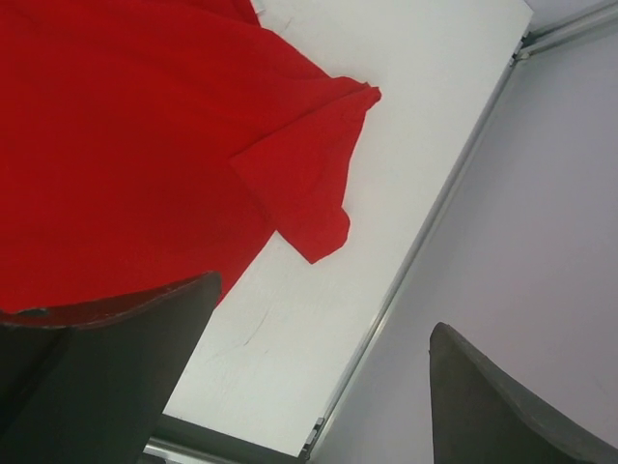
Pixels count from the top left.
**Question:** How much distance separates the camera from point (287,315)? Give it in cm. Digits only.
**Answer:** 46.7

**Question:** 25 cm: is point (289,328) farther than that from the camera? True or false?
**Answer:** true

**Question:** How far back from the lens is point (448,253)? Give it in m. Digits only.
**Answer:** 0.488

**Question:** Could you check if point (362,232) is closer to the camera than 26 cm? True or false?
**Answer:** false

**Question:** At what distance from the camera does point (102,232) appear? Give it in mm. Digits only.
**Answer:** 365

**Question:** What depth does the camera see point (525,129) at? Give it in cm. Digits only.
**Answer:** 43.7

